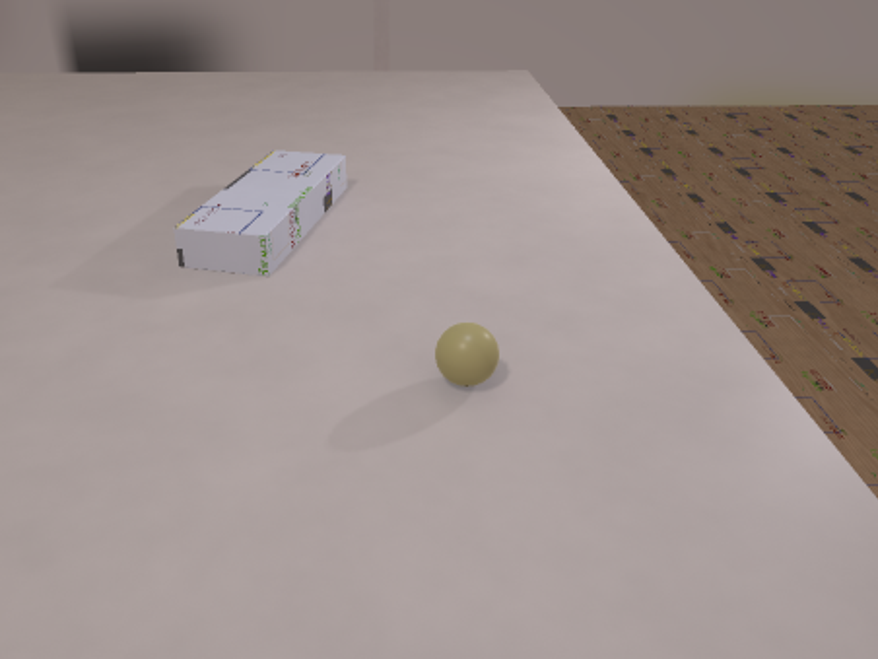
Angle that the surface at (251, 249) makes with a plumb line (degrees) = 0
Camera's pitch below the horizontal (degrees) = 29
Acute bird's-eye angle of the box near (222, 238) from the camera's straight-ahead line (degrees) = 9
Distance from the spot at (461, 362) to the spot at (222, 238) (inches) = 10.0
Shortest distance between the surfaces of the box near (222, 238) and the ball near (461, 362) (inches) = 7.6
